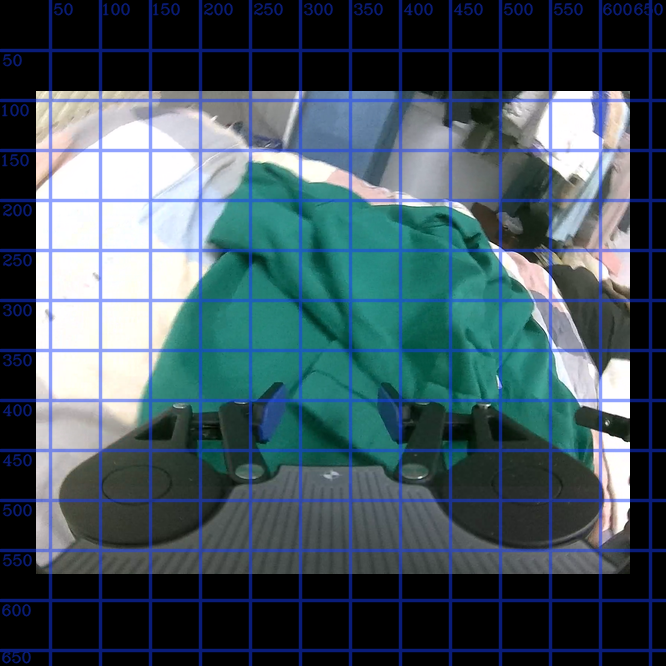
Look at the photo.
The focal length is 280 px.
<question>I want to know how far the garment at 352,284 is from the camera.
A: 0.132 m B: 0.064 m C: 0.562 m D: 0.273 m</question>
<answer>D</answer>
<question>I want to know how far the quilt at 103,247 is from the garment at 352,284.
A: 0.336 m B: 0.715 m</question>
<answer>A</answer>
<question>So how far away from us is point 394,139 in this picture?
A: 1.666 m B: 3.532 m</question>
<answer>A</answer>
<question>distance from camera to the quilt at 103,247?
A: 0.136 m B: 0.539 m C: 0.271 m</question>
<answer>C</answer>
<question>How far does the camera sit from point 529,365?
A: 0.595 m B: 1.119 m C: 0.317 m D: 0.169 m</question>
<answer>C</answer>
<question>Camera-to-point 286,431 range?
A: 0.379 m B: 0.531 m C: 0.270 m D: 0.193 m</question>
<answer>D</answer>
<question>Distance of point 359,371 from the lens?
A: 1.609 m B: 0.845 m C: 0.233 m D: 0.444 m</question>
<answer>C</answer>
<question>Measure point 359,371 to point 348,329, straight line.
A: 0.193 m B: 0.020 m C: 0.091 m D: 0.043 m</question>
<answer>D</answer>
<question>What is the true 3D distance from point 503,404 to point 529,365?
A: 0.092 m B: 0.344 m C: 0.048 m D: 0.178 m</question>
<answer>A</answer>
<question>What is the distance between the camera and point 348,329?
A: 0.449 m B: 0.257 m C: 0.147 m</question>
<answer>B</answer>
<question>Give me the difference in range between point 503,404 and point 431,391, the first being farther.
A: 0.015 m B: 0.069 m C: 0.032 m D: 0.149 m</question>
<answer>B</answer>
